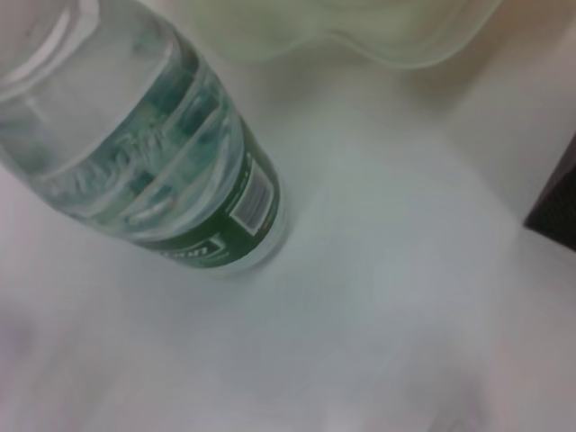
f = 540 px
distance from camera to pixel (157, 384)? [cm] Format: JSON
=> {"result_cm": 24.0}
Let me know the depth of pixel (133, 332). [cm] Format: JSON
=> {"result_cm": 24.8}
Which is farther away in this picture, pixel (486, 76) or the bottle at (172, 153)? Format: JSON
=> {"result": "pixel (486, 76)"}
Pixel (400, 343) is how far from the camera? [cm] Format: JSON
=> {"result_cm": 22.6}
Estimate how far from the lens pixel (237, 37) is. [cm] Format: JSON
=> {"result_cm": 27.9}
